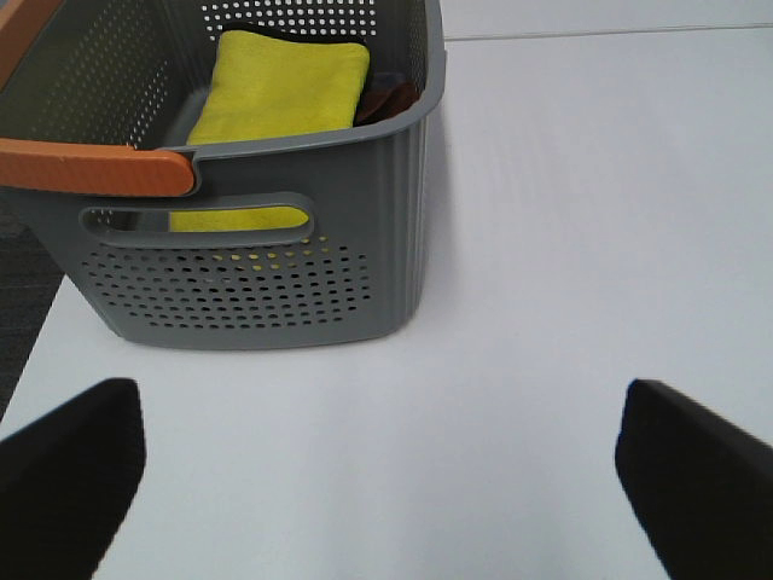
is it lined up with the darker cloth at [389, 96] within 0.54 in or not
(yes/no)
No
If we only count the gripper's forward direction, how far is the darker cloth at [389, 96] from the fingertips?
43.9 cm
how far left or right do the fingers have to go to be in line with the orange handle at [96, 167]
12.1 cm left
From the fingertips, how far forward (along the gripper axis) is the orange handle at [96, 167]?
15.4 cm
